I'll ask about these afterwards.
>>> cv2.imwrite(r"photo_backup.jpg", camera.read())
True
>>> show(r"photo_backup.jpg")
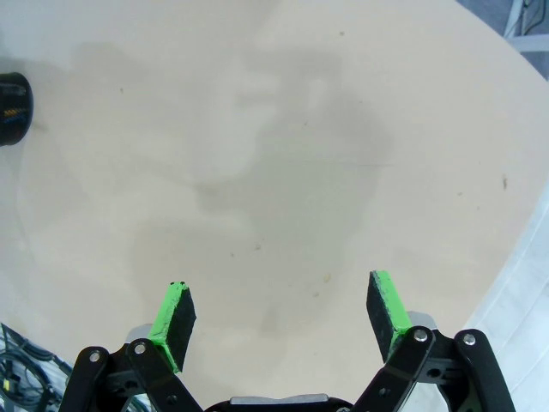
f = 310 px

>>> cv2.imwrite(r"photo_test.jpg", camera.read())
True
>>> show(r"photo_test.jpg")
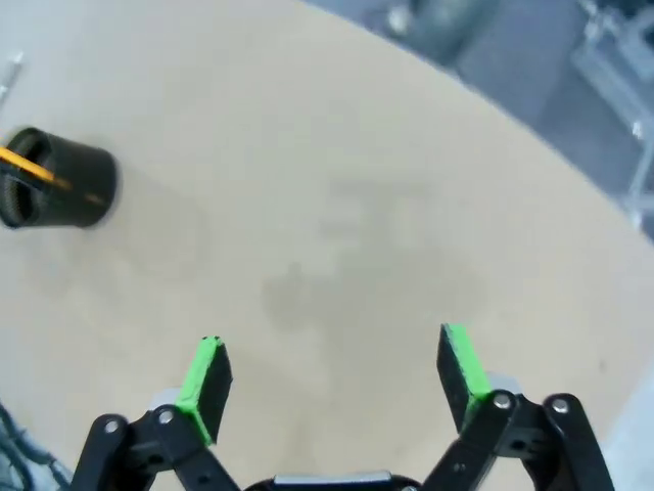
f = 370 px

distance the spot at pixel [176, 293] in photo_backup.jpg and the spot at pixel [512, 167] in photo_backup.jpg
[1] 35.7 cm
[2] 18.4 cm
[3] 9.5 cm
1
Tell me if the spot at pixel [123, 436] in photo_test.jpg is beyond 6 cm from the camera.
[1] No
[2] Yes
2
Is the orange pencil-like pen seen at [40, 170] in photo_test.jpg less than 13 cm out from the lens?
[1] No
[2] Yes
1
